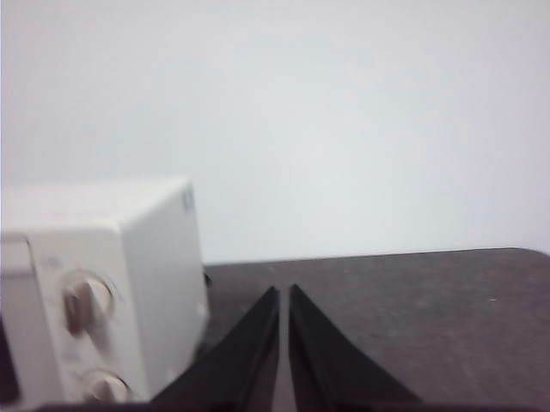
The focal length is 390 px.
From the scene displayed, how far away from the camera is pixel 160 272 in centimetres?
32.6

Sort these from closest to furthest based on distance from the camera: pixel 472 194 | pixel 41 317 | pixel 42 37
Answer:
pixel 41 317, pixel 42 37, pixel 472 194

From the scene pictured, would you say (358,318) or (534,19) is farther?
(534,19)

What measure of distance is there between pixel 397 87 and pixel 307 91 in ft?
0.519

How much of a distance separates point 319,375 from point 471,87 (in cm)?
73.2

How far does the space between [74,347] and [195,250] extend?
17.7 centimetres

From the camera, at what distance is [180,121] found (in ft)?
2.272

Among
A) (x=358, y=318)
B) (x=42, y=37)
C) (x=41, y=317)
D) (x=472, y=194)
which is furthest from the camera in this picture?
(x=472, y=194)

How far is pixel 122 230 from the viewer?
0.263 m

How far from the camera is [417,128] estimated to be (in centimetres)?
70.0

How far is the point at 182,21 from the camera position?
65.3 cm

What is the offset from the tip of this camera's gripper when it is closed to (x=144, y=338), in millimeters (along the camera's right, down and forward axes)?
(-102, 69, 163)

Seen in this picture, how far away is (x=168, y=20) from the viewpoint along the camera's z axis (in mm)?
652

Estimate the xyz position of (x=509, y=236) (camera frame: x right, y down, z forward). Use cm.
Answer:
(44.2, 6.2, 75.8)

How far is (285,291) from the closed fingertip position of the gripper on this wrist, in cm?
51.3

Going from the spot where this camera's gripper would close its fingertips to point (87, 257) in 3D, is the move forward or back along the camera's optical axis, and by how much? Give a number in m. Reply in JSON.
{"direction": "forward", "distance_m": 0.139}

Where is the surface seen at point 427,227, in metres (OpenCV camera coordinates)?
(0.282, 0.043, 0.751)

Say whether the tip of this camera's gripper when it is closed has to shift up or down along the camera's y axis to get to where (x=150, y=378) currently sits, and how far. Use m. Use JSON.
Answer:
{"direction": "down", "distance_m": 0.101}

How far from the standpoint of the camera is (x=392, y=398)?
0.066 metres

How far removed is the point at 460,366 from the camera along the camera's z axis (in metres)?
0.415

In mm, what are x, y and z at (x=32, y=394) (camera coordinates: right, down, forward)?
(-188, 143, 291)

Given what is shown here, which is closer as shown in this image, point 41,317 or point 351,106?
point 41,317

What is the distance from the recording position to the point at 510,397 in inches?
14.40

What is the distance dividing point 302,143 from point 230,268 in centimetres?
27.2

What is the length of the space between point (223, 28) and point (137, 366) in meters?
0.559

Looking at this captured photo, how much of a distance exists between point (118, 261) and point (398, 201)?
0.580 metres

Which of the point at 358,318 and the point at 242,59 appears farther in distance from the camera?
the point at 242,59
